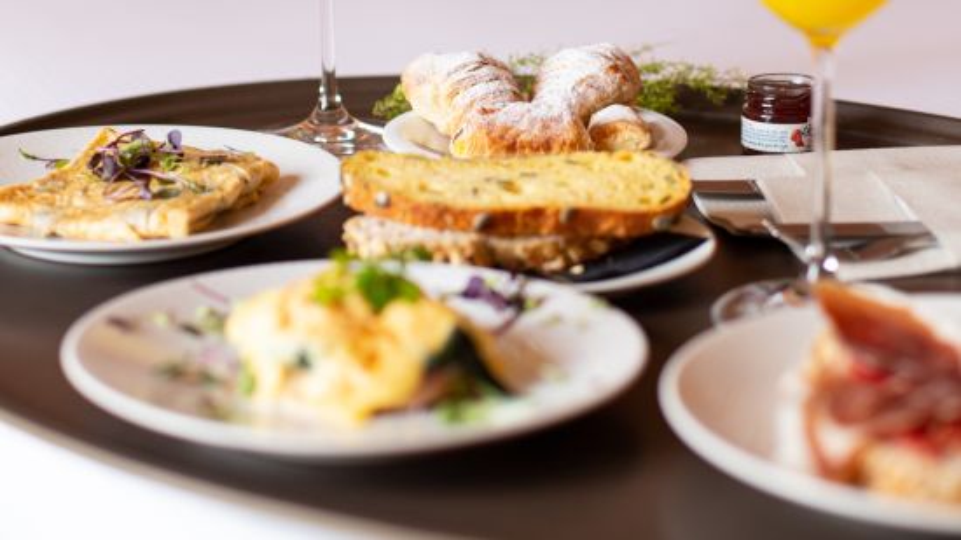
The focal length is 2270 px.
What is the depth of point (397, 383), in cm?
71.7
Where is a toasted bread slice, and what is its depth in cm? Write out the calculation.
Pixel: (521, 191)
Edges: (346, 187), (689, 194)
Apparent span = √((689 − 346)² + (194 − 187)²) = 343 px
True span ≈ 13.7 cm
Depth = focal length × true span ÷ apparent span = 2270 × 13.7 ÷ 343 = 90.7 cm
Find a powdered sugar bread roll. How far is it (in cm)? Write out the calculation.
Pixel: (553, 105)
Edges: (456, 156), (633, 63)
Apparent span = √((633 − 456)² + (156 − 63)²) = 200 px
True span ≈ 9.3 cm
Depth = focal length × true span ÷ apparent span = 2270 × 9.3 ÷ 200 = 105.6 cm
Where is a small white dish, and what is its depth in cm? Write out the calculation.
Pixel: (177, 408)
Edges: (62, 366), (643, 366)
Apparent span = 643 − 62 = 581 px
True span ≈ 19.3 cm
Depth = focal length × true span ÷ apparent span = 2270 × 19.3 ÷ 581 = 75.4 cm
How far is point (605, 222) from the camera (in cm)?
88.7
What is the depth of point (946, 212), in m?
0.948
